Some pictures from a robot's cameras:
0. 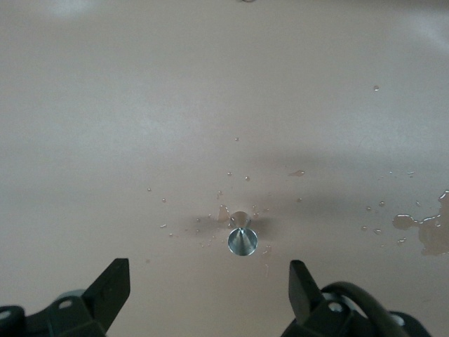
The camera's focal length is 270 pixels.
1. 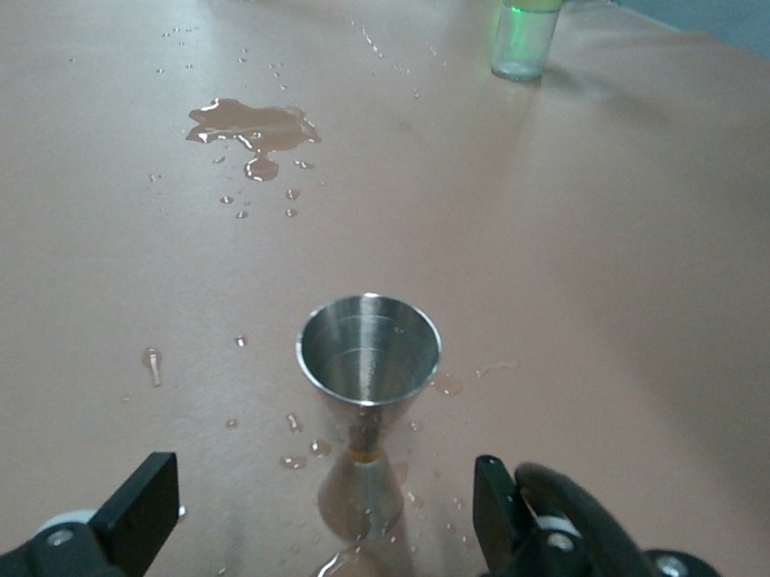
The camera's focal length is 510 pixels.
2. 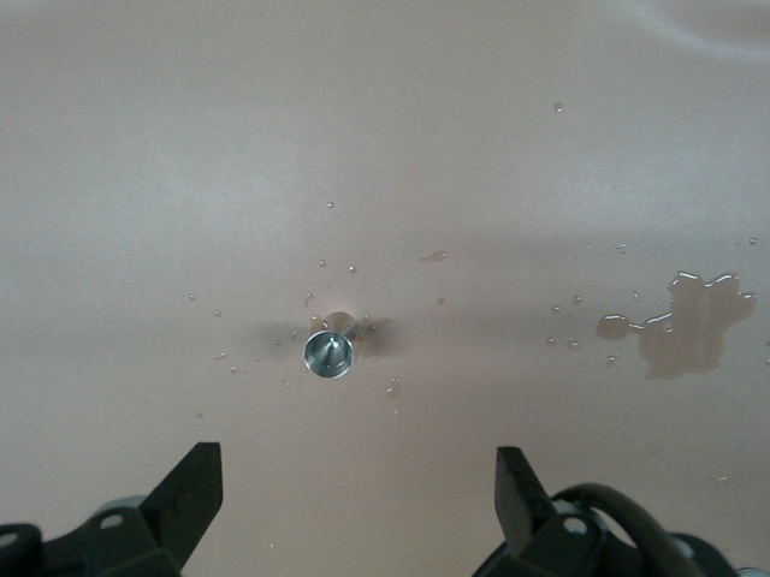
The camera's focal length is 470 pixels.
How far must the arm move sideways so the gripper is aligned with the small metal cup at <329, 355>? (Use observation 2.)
left: 4.9 centimeters
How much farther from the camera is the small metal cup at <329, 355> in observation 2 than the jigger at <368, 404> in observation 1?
30.1 centimeters
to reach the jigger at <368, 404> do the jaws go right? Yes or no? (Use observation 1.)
yes
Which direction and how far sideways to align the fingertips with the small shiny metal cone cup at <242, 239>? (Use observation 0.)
right: 3.5 centimeters
